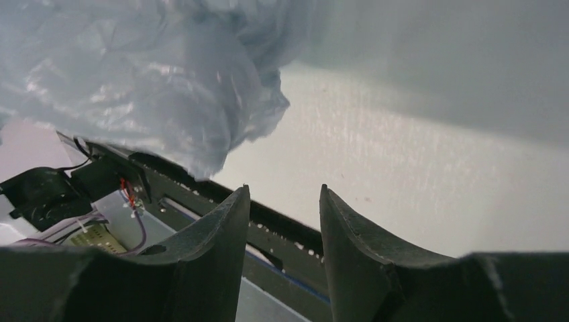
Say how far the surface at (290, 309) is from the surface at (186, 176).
About 0.220 m

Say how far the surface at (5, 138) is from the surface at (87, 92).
About 0.732 m

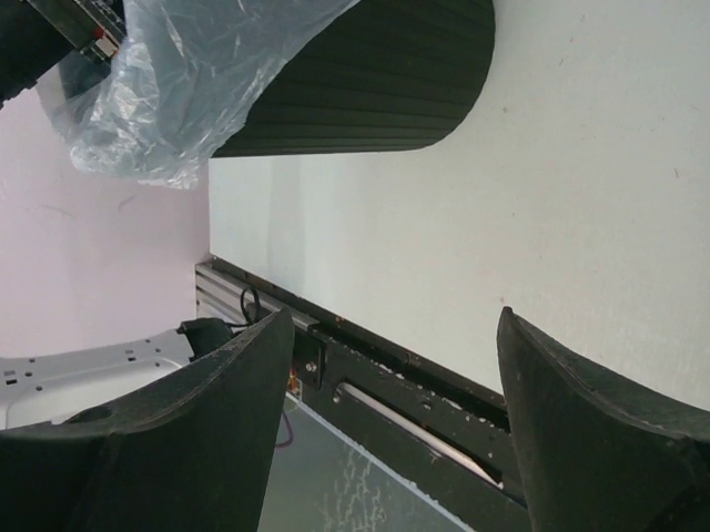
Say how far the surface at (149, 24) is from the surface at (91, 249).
About 0.687 m

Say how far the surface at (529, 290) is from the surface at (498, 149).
About 0.123 m

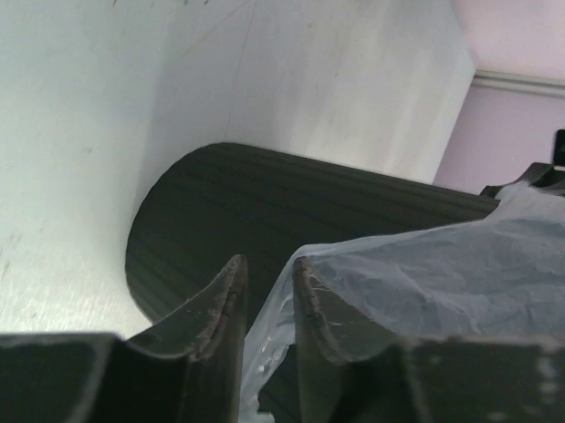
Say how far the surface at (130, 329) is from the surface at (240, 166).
About 0.174 m

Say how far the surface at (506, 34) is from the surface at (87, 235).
About 0.746 m

